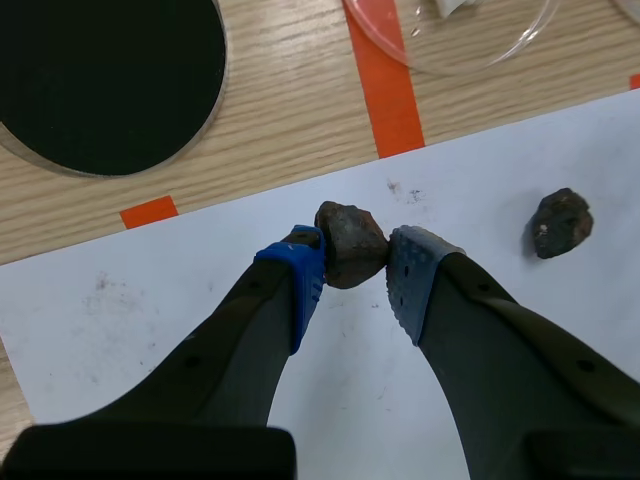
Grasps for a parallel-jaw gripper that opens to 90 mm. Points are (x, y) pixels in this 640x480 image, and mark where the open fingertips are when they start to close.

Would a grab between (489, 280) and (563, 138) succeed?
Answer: No

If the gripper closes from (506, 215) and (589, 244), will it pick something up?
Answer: Yes

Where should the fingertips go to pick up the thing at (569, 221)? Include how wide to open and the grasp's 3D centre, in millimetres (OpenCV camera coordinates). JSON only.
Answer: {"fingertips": [[511, 256], [590, 192]], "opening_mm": 44, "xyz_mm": [97, -10, 167]}

